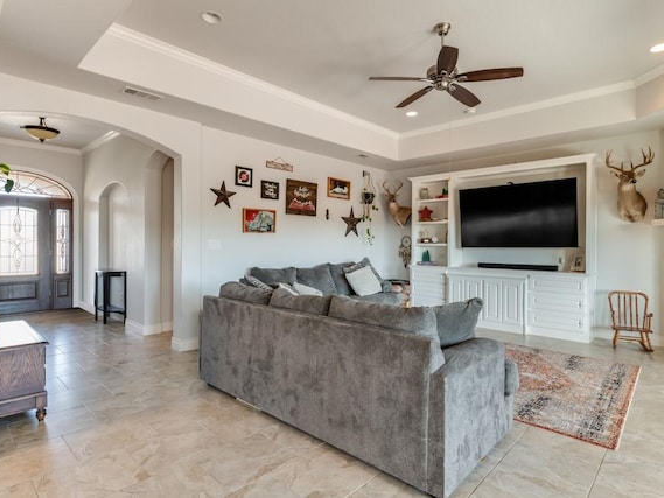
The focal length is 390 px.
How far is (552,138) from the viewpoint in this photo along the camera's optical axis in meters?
4.92

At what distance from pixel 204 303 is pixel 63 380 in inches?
60.4

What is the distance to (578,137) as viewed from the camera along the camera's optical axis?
4874 millimetres

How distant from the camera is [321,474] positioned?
83.7 inches

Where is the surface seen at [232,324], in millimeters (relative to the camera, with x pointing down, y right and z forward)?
(593, -772, 3071)

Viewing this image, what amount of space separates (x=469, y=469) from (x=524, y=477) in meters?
0.32

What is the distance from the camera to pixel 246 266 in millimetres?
5180

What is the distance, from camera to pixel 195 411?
2.95 meters

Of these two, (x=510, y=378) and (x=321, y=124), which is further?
(x=321, y=124)

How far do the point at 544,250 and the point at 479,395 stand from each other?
4.18 m

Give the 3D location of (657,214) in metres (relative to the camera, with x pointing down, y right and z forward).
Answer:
(-0.41, 3.80, 4.38)

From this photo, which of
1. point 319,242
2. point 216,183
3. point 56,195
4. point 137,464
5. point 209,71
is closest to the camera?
point 137,464

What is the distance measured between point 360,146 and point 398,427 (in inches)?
176

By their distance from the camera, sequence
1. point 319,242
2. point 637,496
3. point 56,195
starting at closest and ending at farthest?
point 637,496
point 319,242
point 56,195

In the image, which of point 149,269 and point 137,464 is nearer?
point 137,464

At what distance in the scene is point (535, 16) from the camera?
304 cm

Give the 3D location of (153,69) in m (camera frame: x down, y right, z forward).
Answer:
(-1.63, -1.61, 3.58)

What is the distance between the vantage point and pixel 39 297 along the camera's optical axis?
738 centimetres

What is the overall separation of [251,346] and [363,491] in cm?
129

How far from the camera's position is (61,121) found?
578 cm

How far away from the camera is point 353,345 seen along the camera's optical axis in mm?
2198

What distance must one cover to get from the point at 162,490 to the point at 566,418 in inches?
104
